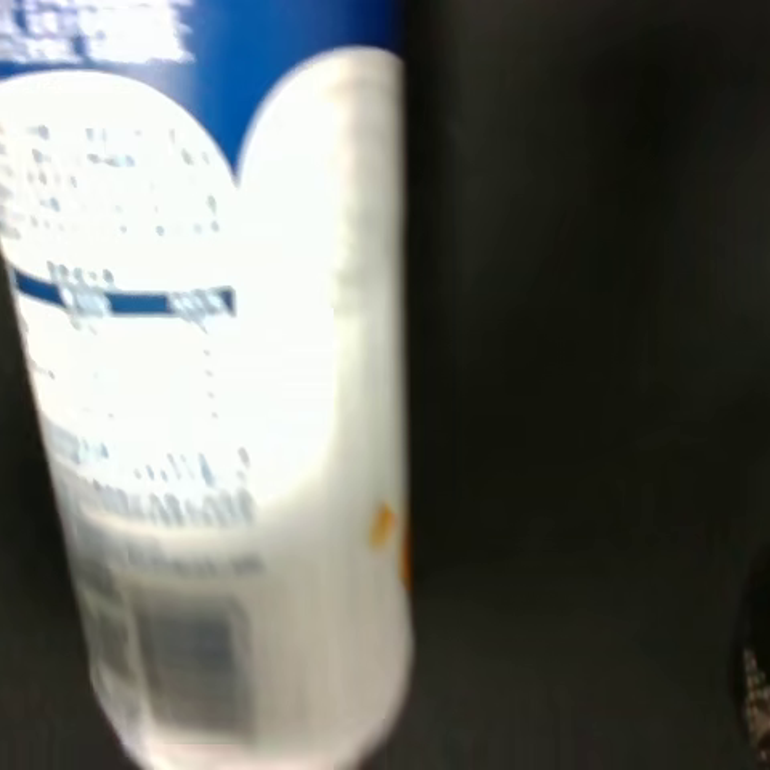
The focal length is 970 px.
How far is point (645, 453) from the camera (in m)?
0.17
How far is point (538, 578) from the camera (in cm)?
18.1
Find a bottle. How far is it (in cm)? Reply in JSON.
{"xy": [191, 156], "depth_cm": 9.7}
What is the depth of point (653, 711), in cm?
19.9
